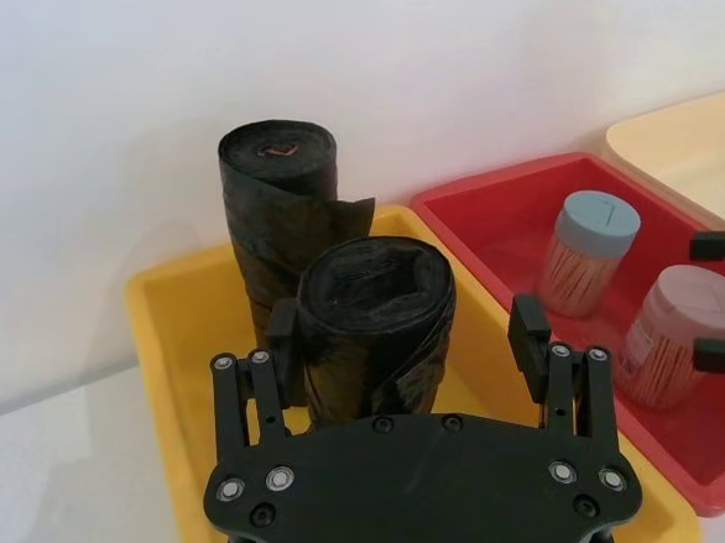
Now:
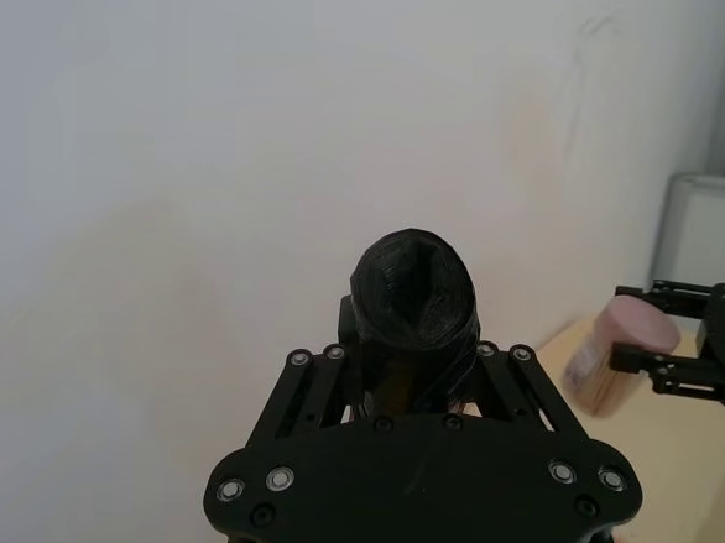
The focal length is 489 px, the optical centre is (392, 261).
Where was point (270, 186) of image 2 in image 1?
out of view
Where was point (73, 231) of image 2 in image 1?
out of view
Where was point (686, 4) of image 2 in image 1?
out of view
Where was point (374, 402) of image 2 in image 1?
moved
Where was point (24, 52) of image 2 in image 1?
out of view
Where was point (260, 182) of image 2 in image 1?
out of view
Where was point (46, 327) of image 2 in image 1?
out of view
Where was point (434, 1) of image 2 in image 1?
out of view
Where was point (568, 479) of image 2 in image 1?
on the gripper
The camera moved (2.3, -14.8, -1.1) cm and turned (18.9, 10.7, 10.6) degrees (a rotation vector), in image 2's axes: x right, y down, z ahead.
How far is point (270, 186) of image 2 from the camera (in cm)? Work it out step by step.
Same point in image 1: out of view, so can't triangulate
Depth ≈ 27.0 cm
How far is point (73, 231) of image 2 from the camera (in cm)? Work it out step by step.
Same point in image 1: out of view, so can't triangulate
Depth ≈ 20.5 cm
